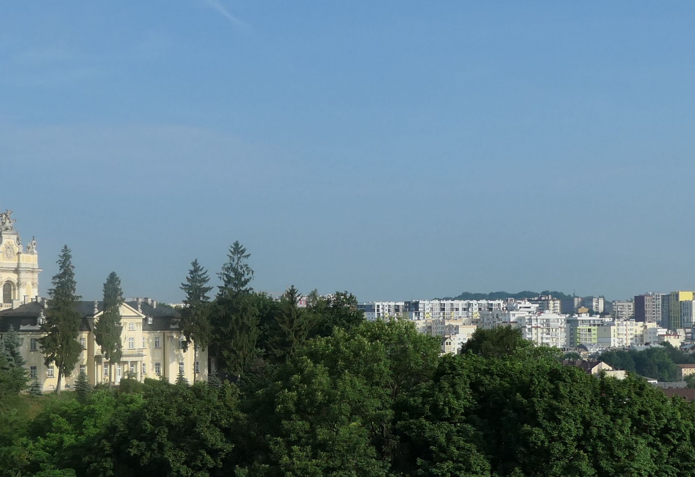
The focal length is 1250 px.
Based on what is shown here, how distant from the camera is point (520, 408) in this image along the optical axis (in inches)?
1571

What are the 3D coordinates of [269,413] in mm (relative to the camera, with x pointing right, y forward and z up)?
(-2988, 47359, -6692)

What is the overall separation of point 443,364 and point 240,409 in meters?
8.52

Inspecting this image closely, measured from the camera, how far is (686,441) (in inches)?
1525

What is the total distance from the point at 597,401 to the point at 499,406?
11.8 ft

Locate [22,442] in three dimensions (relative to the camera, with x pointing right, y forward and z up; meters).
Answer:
(-14.20, 54.23, -8.96)

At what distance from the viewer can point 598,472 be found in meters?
37.2

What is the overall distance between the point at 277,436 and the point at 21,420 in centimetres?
2372

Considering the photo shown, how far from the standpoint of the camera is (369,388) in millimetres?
45496

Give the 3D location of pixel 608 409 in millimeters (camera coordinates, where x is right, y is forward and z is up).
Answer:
(8233, 39196, -5420)

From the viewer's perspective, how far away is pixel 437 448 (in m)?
39.4

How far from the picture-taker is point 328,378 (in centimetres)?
4656

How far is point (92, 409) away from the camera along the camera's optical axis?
5720 centimetres

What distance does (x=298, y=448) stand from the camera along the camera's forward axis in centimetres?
4147

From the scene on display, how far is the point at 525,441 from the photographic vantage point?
38.4 metres
